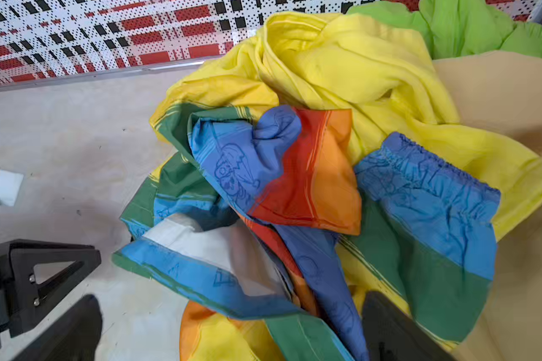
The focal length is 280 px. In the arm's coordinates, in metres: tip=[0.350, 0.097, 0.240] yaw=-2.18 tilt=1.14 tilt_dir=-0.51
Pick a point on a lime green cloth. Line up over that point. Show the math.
Lime green cloth: at (462, 26)
Going straight down, the gripper lands at: (284, 359)
Gap right in the picture ≈ 0.222 m
Gap up in the picture ≈ 0.251 m
Picture right, in the arm's axes = (cos(yaw), sin(yaw)) = (cos(-2.18), sin(-2.18)) = (-0.572, -0.820)
Picture up, in the arm's axes = (-sin(yaw), cos(yaw)) = (0.820, -0.572)
Move = gap right × picture right + gap up × picture up = 0.222 × (-0.572, -0.820) + 0.251 × (0.820, -0.572) = (0.079, -0.326) m
Goal = tip + move = (0.350, 0.097) + (0.079, -0.326) = (0.429, -0.229) m
Length of the move = √(0.079² + (-0.326)²) = 0.335 m
Lined up to begin with (within 0.02 m)? 0.335 ≥ 0.02, so no
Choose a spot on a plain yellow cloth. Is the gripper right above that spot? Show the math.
Plain yellow cloth: at (329, 60)
Going straight down, the gripper lands at: (284, 359)
Gap right in the picture ≈ 0.073 m
Gap up in the picture ≈ 0.177 m
Picture right, in the arm's axes = (cos(yaw), sin(yaw)) = (cos(-2.18), sin(-2.18)) = (-0.572, -0.820)
Picture up, in the arm's axes = (-sin(yaw), cos(yaw)) = (0.820, -0.572)
Move = gap right × picture right + gap up × picture up = 0.073 × (-0.572, -0.820) + 0.177 × (0.820, -0.572) = (0.103, -0.161) m
Goal = tip + move = (0.350, 0.097) + (0.103, -0.161) = (0.453, -0.064) m
Length of the move = √(0.103² + (-0.161)²) = 0.191 m
Lined up (within 0.02 m)? 0.191 ≥ 0.02, so no
